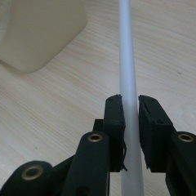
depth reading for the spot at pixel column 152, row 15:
11.3 inches
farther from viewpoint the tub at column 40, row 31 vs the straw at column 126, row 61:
the tub
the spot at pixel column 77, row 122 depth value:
8.4 inches
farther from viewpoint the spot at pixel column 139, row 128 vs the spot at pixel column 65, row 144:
the spot at pixel column 65, row 144
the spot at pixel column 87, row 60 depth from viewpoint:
10.1 inches
